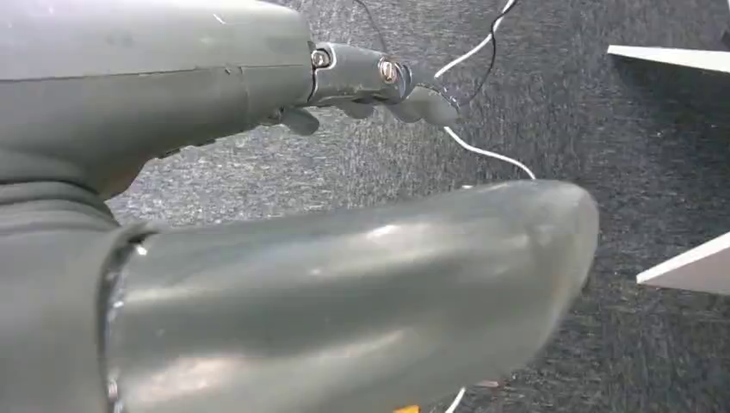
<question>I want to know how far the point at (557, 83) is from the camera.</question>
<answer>Roughly 78.8 centimetres</answer>
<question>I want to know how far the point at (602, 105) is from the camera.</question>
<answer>Roughly 76.3 centimetres</answer>
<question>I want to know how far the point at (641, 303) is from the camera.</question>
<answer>Roughly 63.0 centimetres</answer>
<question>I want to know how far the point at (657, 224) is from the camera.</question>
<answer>Roughly 67.3 centimetres</answer>
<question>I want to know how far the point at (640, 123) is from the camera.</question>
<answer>Roughly 74.3 centimetres</answer>
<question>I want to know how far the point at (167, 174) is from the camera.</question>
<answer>Roughly 77.7 centimetres</answer>
